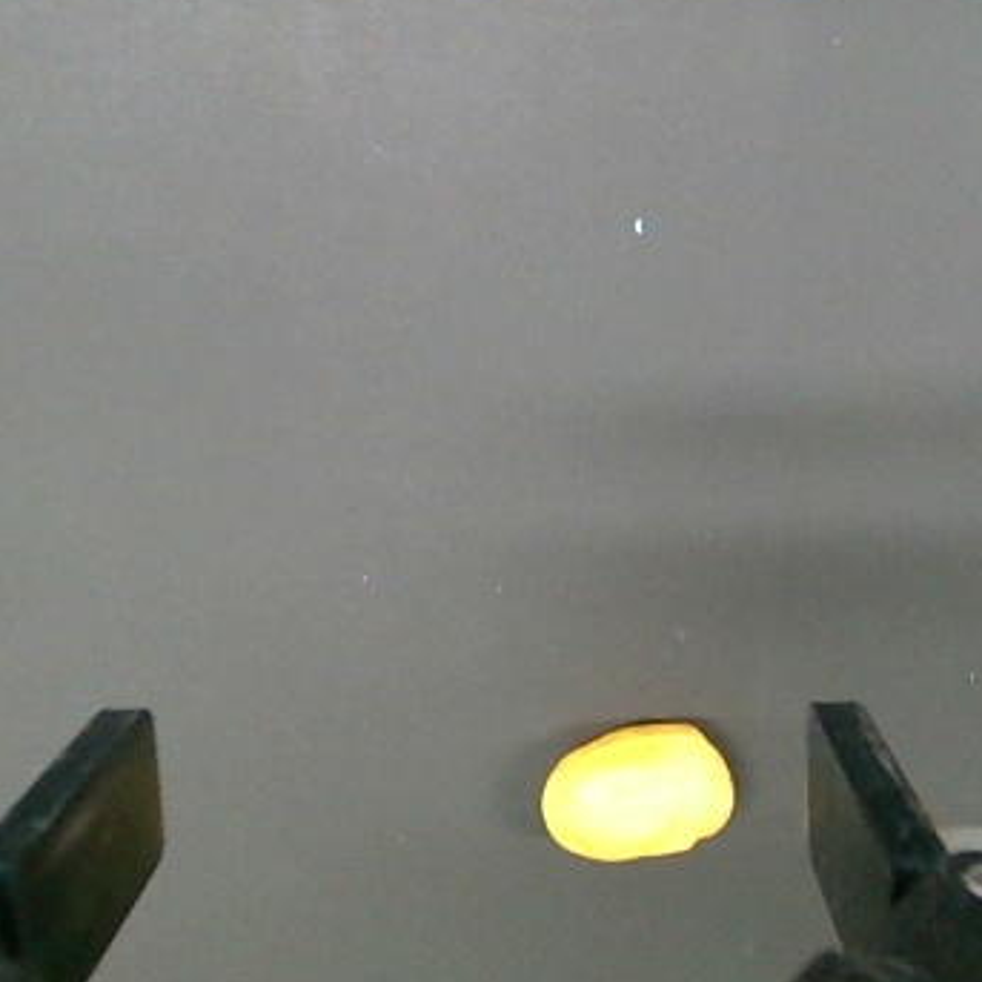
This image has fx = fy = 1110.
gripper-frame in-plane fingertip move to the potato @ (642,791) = 5.0 centimeters to the right, then 17.0 centimeters down
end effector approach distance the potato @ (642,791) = 34.0 centimeters
